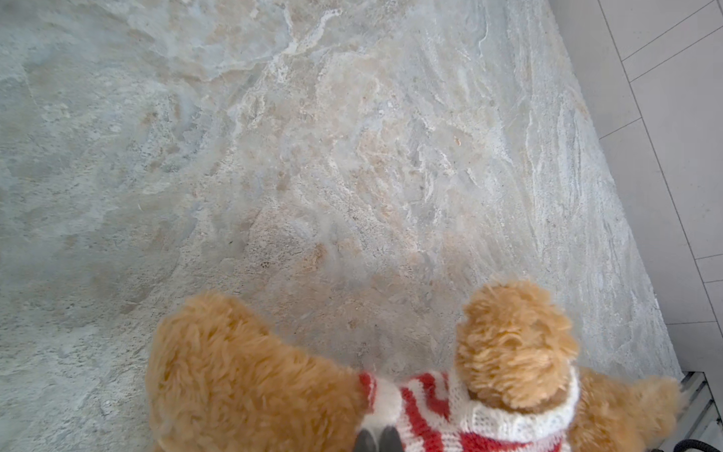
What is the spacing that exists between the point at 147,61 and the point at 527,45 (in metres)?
0.523

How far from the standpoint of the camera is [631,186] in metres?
0.590

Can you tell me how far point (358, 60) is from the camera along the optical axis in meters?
0.363

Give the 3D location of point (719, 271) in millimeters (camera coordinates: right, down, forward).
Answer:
(574, 67, 505)

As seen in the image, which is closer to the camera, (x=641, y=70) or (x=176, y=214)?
(x=176, y=214)

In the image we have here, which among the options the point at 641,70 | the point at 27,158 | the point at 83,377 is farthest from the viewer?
the point at 641,70

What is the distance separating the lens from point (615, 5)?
0.585 metres

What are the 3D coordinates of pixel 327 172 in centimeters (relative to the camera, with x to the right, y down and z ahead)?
(-3.0, -4.3, 30.7)

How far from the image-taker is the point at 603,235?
0.499 m

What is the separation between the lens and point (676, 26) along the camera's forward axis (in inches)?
20.56

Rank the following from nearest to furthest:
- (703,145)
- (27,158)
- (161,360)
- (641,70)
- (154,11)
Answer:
1. (161,360)
2. (27,158)
3. (154,11)
4. (703,145)
5. (641,70)

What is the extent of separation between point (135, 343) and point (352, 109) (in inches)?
9.97

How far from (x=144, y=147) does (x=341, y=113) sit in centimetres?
16.5

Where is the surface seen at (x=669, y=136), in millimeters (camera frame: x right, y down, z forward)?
(509, -136, 542)

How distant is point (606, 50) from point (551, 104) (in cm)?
19.5

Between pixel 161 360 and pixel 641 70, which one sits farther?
pixel 641 70

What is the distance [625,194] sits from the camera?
0.598 m

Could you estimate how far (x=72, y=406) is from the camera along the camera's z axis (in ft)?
0.619

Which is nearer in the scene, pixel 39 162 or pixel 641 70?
pixel 39 162

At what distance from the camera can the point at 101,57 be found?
0.252 metres

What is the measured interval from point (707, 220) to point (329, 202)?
0.618 m

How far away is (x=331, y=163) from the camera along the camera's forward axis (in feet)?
1.023

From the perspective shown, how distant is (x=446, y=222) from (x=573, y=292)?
0.221m
